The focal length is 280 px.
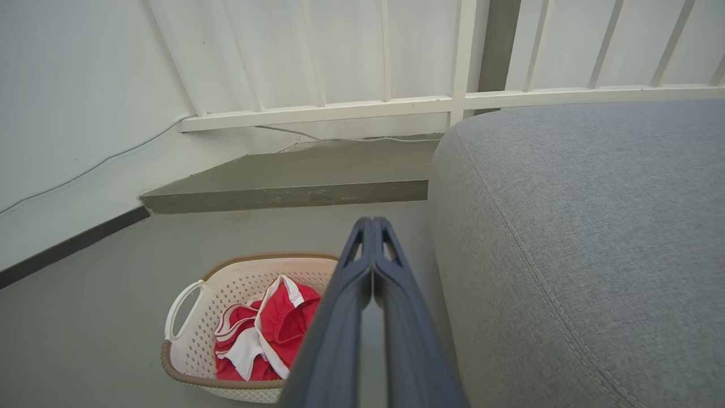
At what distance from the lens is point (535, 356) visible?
219mm

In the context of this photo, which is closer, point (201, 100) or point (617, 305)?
point (617, 305)

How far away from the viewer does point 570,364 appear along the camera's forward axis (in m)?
0.20

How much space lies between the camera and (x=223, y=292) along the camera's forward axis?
527 mm

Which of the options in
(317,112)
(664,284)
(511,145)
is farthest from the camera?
(317,112)

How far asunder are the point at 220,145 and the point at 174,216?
28.8 cm

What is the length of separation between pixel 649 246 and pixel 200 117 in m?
1.03

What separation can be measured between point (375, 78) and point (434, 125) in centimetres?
28.1

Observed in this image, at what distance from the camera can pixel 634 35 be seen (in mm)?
727

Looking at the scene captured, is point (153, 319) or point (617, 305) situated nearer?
point (617, 305)

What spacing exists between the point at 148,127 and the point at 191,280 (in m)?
0.49

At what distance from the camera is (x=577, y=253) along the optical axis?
23.6 centimetres

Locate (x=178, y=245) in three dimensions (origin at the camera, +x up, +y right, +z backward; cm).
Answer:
(-12.6, -53.1, -78.0)

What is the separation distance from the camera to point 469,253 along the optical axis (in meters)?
0.33

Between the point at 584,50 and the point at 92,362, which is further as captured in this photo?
the point at 584,50

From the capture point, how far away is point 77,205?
2.507 feet

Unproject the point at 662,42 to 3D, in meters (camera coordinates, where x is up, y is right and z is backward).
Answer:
(0.452, 0.849, -0.730)

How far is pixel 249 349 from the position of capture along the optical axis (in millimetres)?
461

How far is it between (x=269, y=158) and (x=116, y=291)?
0.59m

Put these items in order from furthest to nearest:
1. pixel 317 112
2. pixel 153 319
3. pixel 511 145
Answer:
1. pixel 317 112
2. pixel 153 319
3. pixel 511 145

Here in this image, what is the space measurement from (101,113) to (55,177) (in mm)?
214

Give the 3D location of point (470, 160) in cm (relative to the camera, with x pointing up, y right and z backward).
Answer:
(6.1, 15.8, -40.7)

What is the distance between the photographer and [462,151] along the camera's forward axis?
1.438 feet
